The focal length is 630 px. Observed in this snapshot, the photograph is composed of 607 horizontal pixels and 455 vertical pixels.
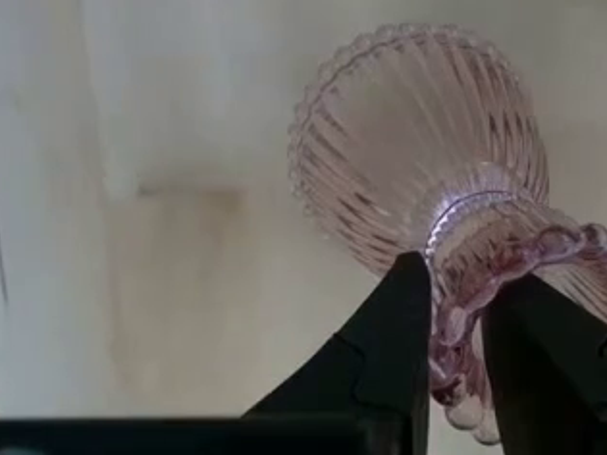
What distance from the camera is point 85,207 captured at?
0.215 metres

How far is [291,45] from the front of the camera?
201mm

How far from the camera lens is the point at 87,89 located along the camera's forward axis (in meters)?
0.209

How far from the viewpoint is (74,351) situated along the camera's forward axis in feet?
0.735

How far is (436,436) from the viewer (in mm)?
221

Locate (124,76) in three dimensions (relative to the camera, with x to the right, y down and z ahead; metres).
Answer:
(-0.056, -0.048, 0.207)

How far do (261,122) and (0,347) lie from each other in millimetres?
112

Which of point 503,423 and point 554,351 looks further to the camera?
point 503,423

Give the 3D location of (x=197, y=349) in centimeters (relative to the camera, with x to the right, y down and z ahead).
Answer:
(-3.4, 4.0, 22.1)

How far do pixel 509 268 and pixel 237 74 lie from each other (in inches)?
5.21

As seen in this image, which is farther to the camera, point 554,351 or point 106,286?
point 106,286

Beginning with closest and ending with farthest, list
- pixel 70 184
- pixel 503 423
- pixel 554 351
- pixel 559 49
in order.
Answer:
1. pixel 554 351
2. pixel 503 423
3. pixel 559 49
4. pixel 70 184

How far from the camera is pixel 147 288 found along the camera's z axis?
219 millimetres

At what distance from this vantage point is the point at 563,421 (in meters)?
0.067

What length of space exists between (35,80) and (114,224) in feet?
0.168

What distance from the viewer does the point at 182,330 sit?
0.723 feet

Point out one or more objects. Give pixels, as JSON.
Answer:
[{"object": "pinkish glass holder", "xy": [421, 155]}]

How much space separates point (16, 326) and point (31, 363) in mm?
13
